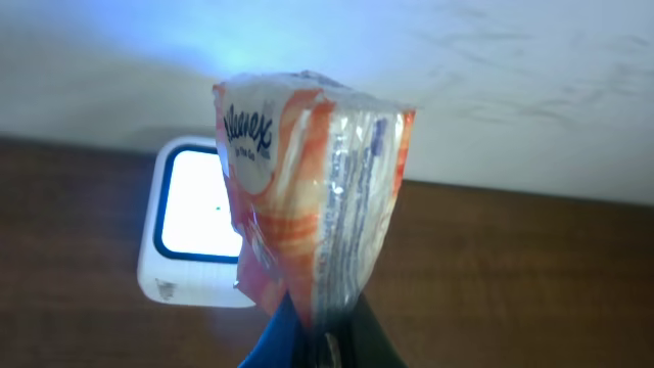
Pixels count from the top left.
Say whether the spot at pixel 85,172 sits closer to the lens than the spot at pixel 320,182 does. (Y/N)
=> N.
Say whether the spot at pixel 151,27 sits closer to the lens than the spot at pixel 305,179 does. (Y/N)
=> N.
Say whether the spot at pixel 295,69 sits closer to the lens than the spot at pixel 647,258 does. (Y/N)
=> Y.
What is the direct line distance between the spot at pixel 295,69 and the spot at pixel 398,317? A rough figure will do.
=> About 25 cm.
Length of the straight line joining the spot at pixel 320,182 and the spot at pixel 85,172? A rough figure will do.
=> About 34 cm.
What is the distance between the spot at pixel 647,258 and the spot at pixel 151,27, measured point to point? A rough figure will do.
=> About 62 cm.
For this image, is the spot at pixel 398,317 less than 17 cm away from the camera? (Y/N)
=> N.
